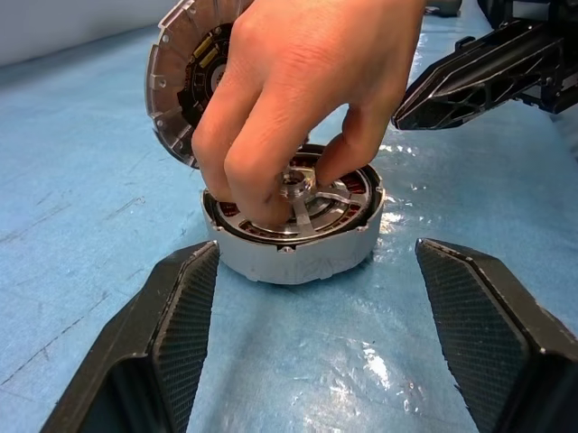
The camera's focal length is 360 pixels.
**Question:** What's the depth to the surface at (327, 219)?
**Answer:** Roughly 0.159 meters from the viewpoint.

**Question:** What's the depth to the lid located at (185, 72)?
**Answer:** Roughly 0.150 meters from the viewpoint.

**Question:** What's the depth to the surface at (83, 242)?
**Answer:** Roughly 0.200 meters from the viewpoint.

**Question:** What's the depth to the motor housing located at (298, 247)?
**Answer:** Roughly 0.145 meters from the viewpoint.

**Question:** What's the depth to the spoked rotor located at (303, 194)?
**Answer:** Roughly 0.169 meters from the viewpoint.

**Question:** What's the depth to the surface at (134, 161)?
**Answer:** Roughly 0.273 meters from the viewpoint.

